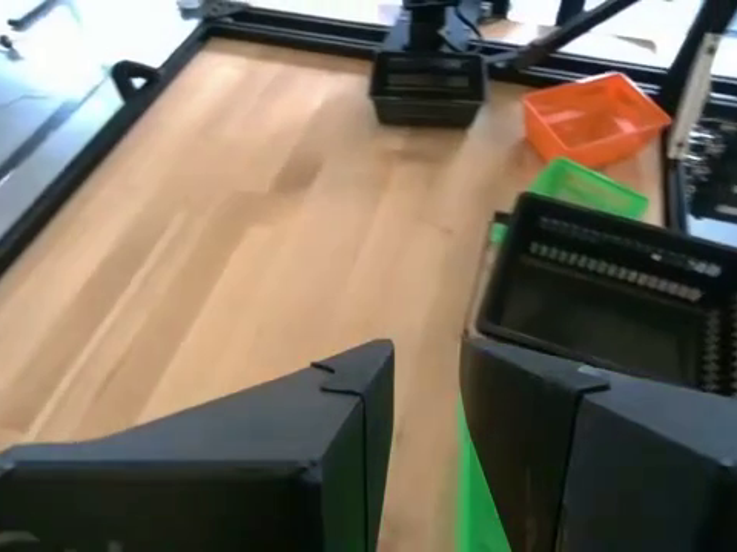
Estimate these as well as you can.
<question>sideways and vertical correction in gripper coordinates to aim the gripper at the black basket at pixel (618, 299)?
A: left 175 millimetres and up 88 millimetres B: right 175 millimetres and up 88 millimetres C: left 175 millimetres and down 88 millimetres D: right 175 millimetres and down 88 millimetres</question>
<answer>D</answer>
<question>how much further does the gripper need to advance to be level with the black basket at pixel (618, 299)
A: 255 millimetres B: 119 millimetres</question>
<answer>A</answer>
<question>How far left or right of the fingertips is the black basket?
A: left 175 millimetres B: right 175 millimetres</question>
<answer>B</answer>
